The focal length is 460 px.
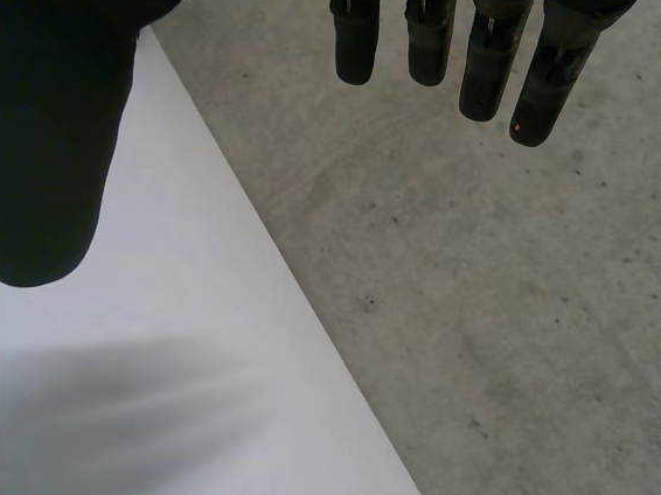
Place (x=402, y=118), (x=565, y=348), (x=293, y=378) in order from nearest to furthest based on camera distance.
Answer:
1. (x=293, y=378)
2. (x=565, y=348)
3. (x=402, y=118)

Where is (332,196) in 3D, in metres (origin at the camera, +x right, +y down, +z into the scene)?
(0.003, -0.074, 0.676)

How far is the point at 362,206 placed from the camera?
658 mm

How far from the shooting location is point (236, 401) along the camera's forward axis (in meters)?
0.357

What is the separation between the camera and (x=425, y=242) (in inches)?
24.48

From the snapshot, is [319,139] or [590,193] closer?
[590,193]

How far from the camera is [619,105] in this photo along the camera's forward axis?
56.3 cm

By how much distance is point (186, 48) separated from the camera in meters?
0.800

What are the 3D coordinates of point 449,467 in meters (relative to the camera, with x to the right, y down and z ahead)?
(0.150, 0.279, 0.578)

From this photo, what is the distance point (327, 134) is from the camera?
690 millimetres

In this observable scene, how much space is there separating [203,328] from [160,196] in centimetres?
15.1

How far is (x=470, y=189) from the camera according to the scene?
2.005 ft

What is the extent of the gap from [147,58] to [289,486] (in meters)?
0.634

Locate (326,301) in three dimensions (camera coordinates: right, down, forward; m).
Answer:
(-0.006, 0.077, 0.659)

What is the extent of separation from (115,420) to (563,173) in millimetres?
557

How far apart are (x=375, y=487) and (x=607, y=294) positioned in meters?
0.351

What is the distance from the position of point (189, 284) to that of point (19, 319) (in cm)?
16.7

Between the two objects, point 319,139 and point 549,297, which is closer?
point 549,297

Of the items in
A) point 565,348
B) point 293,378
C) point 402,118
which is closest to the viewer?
point 293,378

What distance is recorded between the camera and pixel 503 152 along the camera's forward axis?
60.2cm

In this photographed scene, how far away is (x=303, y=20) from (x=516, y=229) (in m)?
0.463

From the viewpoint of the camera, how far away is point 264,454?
0.345 meters

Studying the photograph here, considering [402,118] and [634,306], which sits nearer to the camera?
[634,306]
